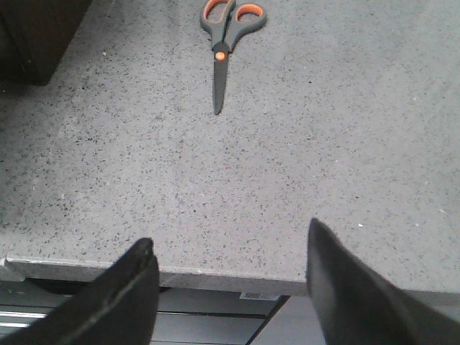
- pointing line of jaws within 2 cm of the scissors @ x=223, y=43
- No.
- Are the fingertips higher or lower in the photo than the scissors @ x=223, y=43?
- Lower.
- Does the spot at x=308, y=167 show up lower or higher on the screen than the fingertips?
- Higher.
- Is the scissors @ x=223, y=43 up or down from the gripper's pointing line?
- Up.
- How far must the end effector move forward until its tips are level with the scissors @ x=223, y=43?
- Around 32.3 cm.
